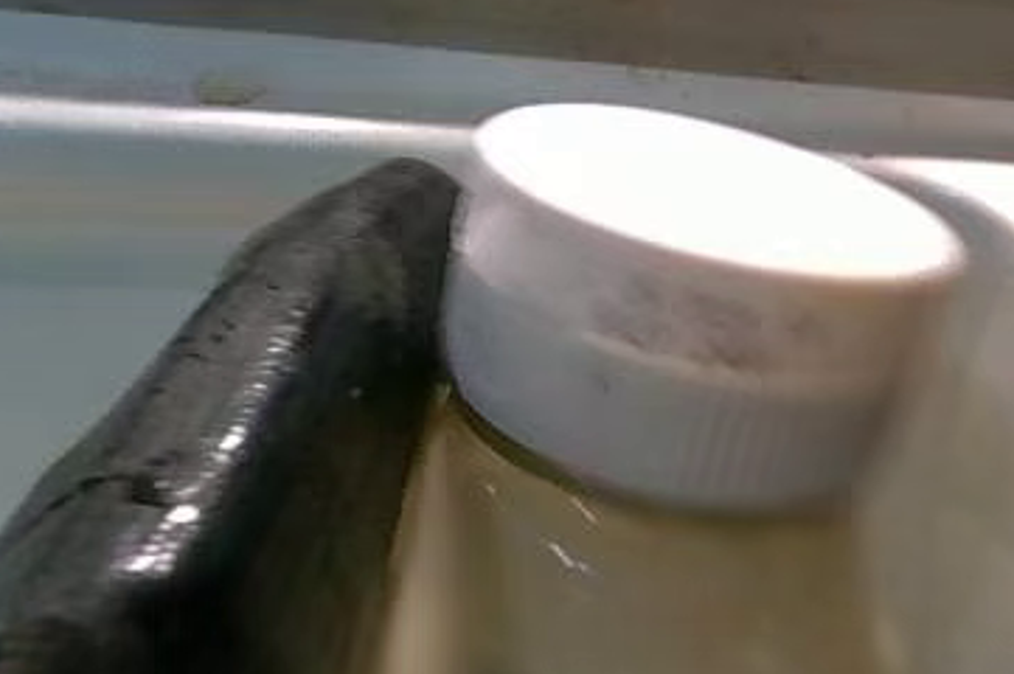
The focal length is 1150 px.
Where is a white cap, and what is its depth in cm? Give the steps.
Pixel: (700, 265)
Edges: (454, 252), (896, 369)
Size in the image = √((896 - 454)² + (369 - 252)²) = 457 px
True size ≈ 3.4 cm
Depth = focal length · true size / size in the image = 1150 · 3.4 / 457 = 8.6 cm
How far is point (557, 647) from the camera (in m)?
0.085
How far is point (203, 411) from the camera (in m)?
0.063
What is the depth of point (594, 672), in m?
0.086
